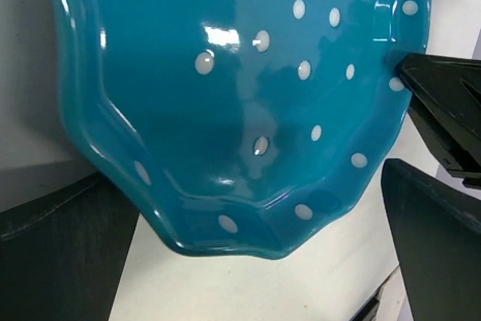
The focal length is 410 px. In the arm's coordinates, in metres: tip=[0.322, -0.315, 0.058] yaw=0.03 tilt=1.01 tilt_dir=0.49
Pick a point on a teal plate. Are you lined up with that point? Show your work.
Teal plate: pixel (241, 4)
Going straight down, the gripper lands at: (222, 148)
Offset right in the image ≈ 0.019 m
Offset up in the image ≈ 0.051 m
Image right, in the arm's axes = (cos(yaw), sin(yaw)) = (cos(0.03), sin(0.03)) = (1.000, 0.030)
Image up, in the arm's axes = (-sin(yaw), cos(yaw)) = (-0.030, 1.000)
Move = offset right × image right + offset up × image up = 0.019 × (1.000, 0.030) + 0.051 × (-0.030, 1.000) = (0.017, 0.052) m
Target = tip + move = (0.322, -0.315) + (0.017, 0.052) = (0.339, -0.263) m
Distance to move = √(0.017² + 0.052²) = 0.055 m
Lined up (within 0.02 m)? 0.055 ≥ 0.02, so no
